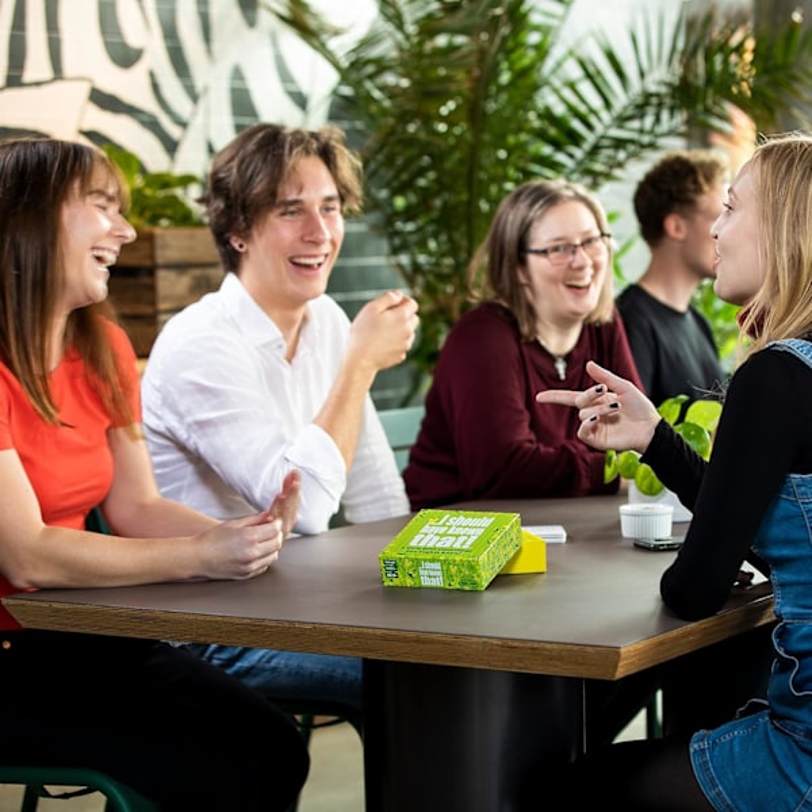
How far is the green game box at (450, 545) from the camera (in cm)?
193.1
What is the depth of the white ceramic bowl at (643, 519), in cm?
222.7
